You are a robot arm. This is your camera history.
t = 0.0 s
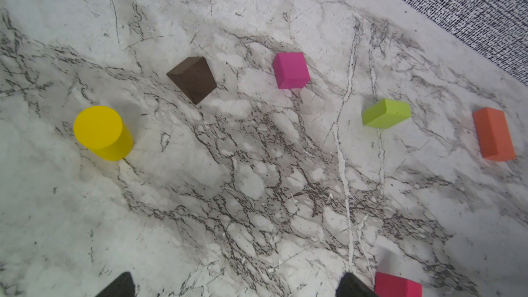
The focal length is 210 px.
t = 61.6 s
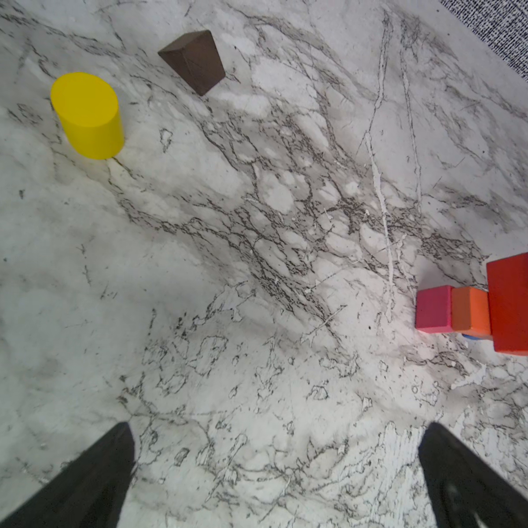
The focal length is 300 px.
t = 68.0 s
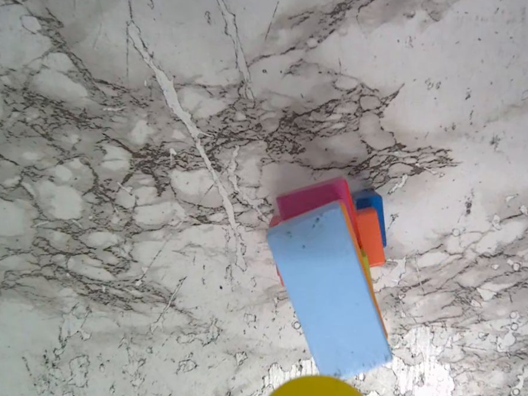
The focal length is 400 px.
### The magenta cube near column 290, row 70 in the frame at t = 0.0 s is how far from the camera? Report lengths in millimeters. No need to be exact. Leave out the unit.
210

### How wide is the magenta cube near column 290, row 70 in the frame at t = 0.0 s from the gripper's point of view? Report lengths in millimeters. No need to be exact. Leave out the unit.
33

